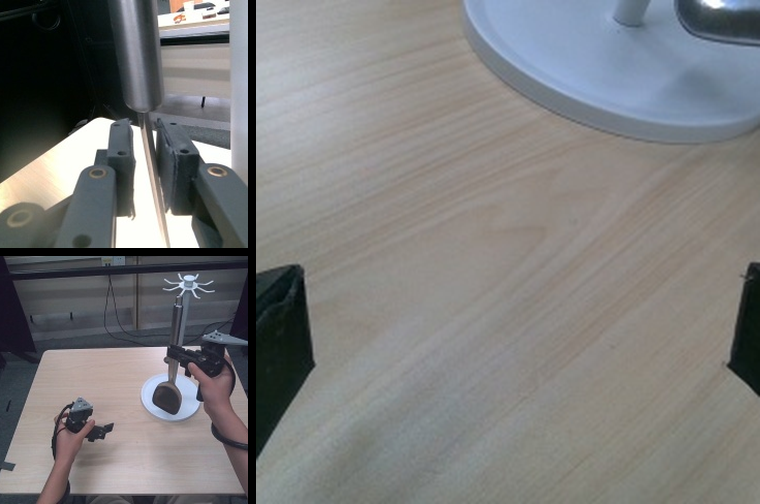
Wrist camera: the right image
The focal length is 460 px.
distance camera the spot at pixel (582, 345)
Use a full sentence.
The distance between the lens and the spot at pixel (582, 345) is 168 millimeters.

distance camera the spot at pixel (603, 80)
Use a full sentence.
The distance between the lens and the spot at pixel (603, 80) is 250 millimeters.

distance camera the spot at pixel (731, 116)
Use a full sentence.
The distance between the lens and the spot at pixel (731, 116) is 251 millimeters.

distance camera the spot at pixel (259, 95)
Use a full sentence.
The distance between the lens and the spot at pixel (259, 95) is 212 millimeters.

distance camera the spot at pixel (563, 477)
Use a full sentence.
The distance between the lens and the spot at pixel (563, 477) is 141 millimeters.

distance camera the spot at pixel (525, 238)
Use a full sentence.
The distance between the lens and the spot at pixel (525, 238) is 191 millimeters.

